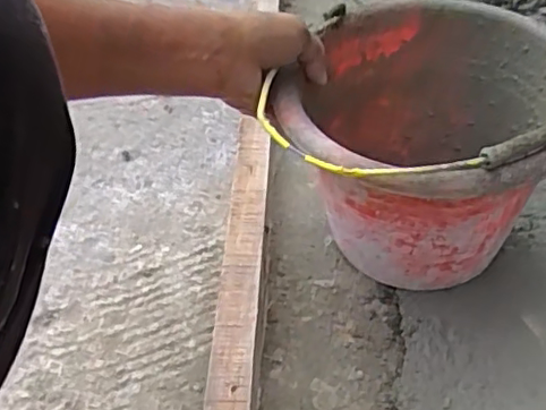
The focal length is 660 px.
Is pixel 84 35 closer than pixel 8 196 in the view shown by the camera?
No

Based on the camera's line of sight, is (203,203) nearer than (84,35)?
No

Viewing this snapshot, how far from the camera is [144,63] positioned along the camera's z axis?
49.0cm

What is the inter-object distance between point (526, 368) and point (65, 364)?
441mm

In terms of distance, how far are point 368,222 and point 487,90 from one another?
23.9cm

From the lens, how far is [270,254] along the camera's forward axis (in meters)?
0.717

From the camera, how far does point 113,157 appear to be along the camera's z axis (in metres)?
0.881

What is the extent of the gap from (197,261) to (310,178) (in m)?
0.179

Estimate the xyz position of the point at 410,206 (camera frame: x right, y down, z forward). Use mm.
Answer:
(115, 2, 545)

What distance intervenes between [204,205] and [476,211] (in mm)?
350

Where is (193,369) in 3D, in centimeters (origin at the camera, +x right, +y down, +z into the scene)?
(-7.6, 15.8, 62.4)

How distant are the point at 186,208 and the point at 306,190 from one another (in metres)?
0.143

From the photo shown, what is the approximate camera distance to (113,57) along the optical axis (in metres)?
0.482

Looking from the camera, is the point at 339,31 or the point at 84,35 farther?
the point at 339,31

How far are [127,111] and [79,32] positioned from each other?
18.99 inches

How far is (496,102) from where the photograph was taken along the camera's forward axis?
0.712m

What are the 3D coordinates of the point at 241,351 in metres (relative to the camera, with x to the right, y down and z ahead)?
(-0.026, 0.127, 0.560)

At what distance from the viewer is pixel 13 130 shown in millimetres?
281

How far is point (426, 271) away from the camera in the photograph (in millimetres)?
626

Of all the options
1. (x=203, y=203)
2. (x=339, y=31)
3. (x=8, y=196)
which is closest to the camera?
(x=8, y=196)

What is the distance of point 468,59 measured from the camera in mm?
714

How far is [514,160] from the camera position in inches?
19.83

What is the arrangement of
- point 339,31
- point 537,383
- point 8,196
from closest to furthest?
point 8,196 → point 537,383 → point 339,31
